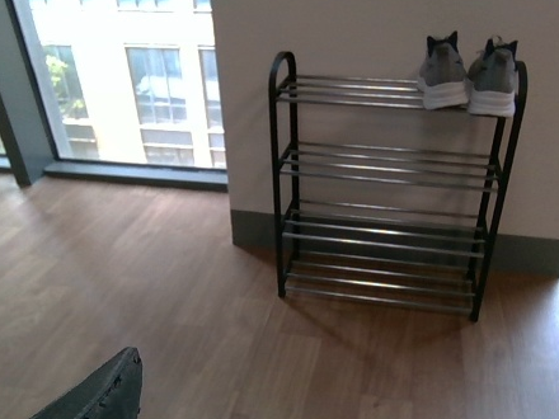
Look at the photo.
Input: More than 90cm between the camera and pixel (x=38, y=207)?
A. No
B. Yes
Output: B
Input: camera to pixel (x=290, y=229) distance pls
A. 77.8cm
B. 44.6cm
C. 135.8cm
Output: C
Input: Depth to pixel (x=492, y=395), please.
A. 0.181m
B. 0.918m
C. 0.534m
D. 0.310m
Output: B
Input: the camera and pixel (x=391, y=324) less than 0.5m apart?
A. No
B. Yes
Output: A
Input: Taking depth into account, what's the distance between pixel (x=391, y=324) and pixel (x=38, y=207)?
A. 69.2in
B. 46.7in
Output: B
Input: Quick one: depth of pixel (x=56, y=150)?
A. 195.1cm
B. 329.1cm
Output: A
